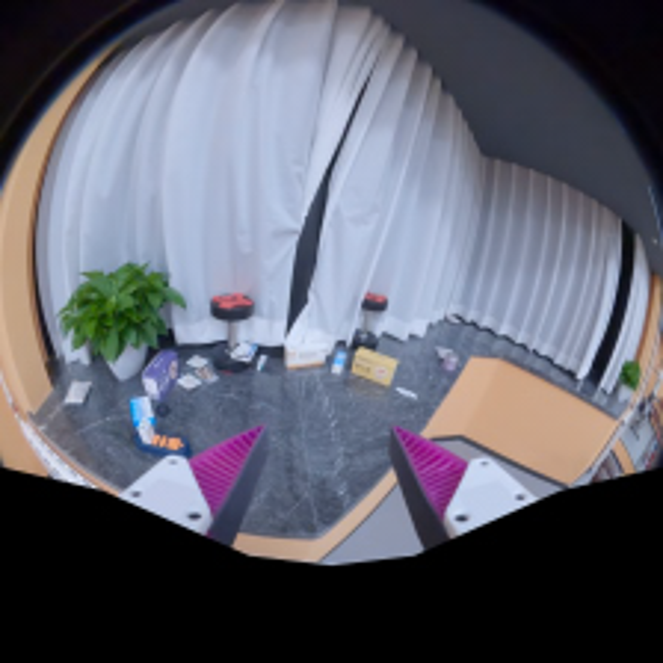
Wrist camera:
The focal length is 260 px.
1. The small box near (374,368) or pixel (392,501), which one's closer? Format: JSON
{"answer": "small box near (374,368)"}
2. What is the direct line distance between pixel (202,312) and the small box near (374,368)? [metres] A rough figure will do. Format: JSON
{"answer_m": 0.72}
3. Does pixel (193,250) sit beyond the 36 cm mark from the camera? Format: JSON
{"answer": true}
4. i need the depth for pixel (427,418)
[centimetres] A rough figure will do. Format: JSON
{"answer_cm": 88}
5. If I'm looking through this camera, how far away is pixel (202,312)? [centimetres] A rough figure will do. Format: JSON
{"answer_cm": 93}
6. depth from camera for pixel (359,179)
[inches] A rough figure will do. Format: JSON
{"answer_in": 33}
